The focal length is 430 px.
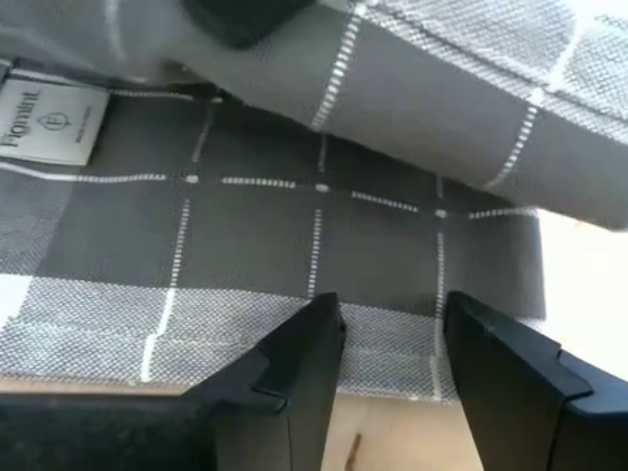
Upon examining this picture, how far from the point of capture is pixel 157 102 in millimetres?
132

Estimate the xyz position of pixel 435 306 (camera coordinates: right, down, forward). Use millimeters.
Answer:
(32, 19, 108)

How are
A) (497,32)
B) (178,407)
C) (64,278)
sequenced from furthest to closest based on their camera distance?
1. (64,278)
2. (497,32)
3. (178,407)

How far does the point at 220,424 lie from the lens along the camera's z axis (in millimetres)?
37

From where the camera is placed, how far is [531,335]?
0.245ft

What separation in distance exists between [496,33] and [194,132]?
8.7 cm

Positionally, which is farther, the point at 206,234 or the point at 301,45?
the point at 206,234

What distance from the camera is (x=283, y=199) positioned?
119mm

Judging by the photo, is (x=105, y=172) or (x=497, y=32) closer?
(x=497, y=32)

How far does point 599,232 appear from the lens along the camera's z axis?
0.406 ft

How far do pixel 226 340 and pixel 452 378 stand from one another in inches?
2.19

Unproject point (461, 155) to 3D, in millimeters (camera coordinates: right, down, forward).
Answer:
(30, -16, 84)

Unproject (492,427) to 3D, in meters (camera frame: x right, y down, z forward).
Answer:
(0.032, 0.035, 0.074)

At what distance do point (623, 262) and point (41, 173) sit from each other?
0.170 m

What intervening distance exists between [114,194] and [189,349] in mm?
49

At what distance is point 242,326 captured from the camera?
0.348 ft

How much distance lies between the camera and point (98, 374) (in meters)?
0.100

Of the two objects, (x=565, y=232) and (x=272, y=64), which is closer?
(x=272, y=64)

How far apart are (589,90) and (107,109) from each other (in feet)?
0.411

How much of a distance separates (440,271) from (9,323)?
0.354 ft

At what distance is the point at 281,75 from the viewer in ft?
0.257

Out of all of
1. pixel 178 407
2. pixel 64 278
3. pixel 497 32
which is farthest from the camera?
pixel 64 278

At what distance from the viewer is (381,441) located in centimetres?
9.9
